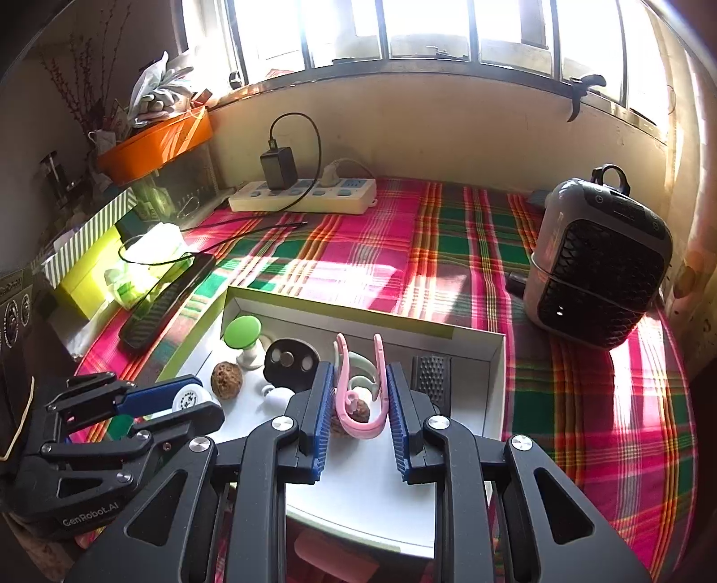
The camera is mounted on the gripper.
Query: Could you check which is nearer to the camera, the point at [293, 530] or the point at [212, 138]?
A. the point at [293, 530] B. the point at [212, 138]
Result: A.
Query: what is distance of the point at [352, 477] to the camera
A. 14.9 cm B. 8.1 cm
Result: A.
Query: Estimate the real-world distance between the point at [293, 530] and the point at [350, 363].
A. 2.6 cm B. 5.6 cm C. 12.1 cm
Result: C.
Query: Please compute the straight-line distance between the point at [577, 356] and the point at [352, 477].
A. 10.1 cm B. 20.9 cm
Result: B.
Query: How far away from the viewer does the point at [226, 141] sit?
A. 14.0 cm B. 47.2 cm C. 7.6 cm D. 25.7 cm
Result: B.
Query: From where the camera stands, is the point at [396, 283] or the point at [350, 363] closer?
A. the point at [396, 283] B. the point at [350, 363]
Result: B.
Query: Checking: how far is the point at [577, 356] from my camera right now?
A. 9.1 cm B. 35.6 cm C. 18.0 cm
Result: C.
